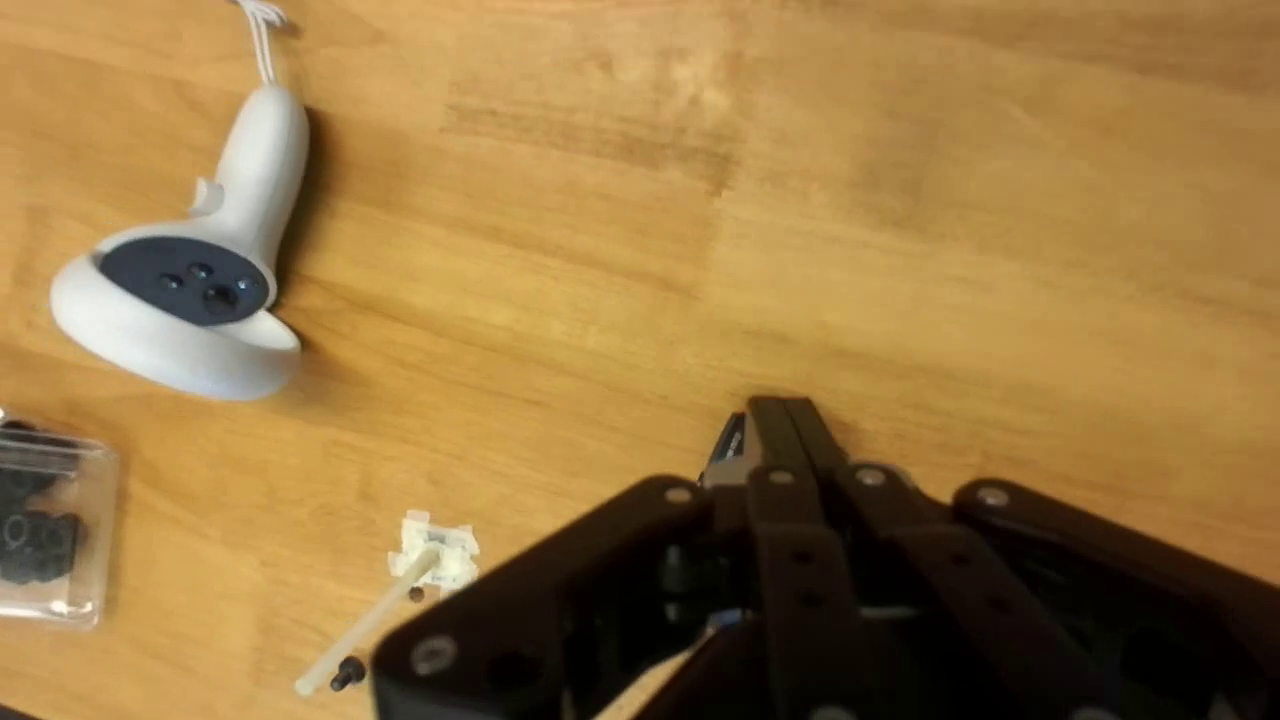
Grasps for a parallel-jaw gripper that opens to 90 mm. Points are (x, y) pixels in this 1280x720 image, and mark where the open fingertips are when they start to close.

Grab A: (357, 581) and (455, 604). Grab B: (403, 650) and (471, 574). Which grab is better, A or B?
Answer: A

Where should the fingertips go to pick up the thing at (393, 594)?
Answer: [[385, 564], [430, 603]]

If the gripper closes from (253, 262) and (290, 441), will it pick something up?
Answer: No

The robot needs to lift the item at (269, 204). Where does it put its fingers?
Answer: [[127, 218], [173, 396]]

